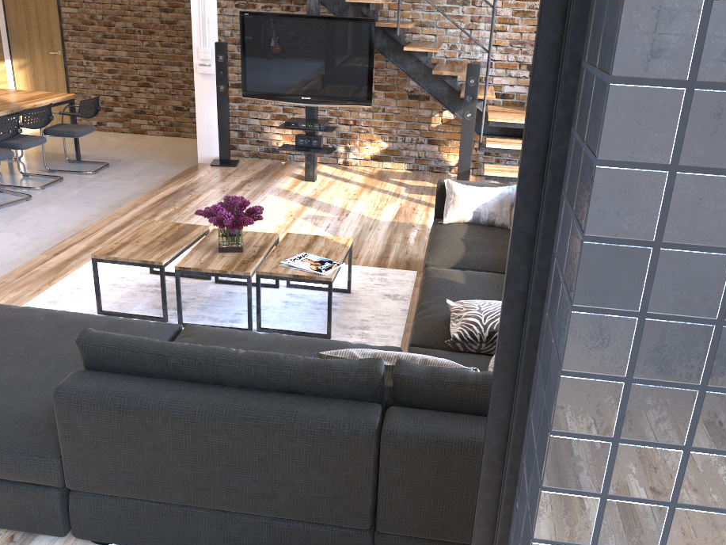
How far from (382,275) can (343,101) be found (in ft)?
7.78

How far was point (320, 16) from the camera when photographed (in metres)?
6.10

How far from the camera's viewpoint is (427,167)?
7.40 meters

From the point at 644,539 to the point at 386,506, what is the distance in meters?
1.57

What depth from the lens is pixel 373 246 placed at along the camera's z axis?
16.8 ft

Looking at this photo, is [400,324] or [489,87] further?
[489,87]

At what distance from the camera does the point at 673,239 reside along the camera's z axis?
0.45m

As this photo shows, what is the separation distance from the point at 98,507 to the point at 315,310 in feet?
6.55

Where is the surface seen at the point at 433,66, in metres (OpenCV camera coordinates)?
(0.70, -2.06, 7.03)

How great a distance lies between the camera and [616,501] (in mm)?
523

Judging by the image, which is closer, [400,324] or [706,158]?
[706,158]

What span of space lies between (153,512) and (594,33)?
6.77 ft

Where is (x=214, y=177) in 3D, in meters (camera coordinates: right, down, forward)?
(-1.43, -0.91, 6.79)

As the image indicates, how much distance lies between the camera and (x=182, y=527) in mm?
2166

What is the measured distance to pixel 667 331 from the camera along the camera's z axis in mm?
470

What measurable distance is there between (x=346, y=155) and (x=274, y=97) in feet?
4.21

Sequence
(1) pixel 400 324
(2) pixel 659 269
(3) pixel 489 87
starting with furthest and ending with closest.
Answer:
1. (3) pixel 489 87
2. (1) pixel 400 324
3. (2) pixel 659 269

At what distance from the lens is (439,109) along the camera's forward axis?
23.5 feet

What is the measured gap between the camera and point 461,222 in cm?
445

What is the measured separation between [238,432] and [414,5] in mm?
4850

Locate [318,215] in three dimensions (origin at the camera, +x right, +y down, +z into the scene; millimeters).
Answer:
(-363, -465, 5779)

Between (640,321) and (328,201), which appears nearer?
(640,321)

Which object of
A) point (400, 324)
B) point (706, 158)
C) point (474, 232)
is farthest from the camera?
point (474, 232)
